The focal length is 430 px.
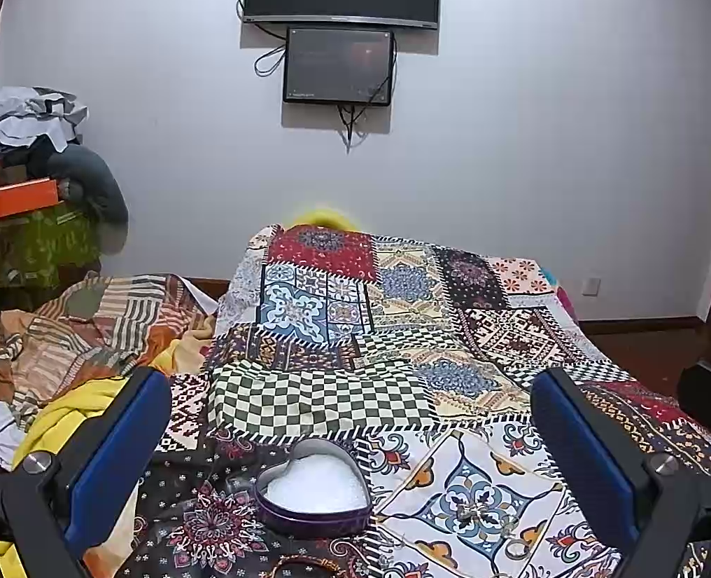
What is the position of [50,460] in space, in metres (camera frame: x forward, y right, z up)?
(0.065, -0.060, -0.036)

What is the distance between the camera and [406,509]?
1.195ft

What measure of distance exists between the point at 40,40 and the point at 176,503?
207.8 cm

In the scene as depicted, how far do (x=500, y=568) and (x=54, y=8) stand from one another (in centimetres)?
232.6

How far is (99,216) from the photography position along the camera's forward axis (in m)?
1.59

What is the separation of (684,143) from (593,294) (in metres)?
0.91

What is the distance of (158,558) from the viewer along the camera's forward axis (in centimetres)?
27.6

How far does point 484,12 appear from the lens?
4.523 feet

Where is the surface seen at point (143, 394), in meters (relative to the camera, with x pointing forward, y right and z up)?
(0.096, -0.052, -0.027)

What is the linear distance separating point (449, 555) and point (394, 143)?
149.4cm

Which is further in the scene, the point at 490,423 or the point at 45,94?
the point at 45,94

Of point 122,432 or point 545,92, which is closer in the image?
point 122,432

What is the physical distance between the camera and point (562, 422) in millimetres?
93

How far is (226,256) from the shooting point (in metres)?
1.75

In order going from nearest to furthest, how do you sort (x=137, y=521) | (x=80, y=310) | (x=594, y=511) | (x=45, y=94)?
(x=594, y=511) < (x=137, y=521) < (x=80, y=310) < (x=45, y=94)

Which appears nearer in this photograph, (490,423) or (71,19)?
(490,423)

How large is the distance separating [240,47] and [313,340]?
1.27 m

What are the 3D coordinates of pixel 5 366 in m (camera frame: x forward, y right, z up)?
(0.662, -0.716, -0.182)

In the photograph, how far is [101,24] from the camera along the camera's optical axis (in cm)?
133.9

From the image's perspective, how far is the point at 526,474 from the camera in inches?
15.44

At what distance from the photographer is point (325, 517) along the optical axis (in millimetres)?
318

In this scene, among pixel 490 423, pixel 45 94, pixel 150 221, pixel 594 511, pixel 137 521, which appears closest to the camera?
pixel 594 511

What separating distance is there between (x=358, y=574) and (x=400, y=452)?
14.1cm
